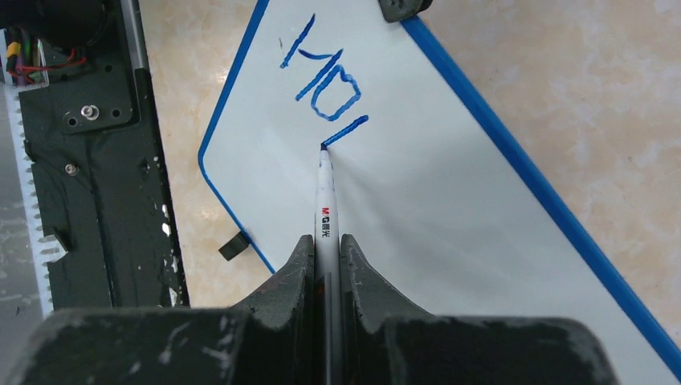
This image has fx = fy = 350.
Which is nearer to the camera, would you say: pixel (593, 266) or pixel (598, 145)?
pixel (593, 266)

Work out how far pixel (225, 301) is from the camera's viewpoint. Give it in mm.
It's roughly 307 mm from the lens.

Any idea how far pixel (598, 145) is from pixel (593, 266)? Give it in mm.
Around 224 mm.

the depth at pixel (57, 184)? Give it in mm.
It's roughly 307 mm from the lens.

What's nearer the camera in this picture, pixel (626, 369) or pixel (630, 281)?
Closer: pixel (626, 369)

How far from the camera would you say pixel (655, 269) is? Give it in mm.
It's roughly 290 mm from the lens.

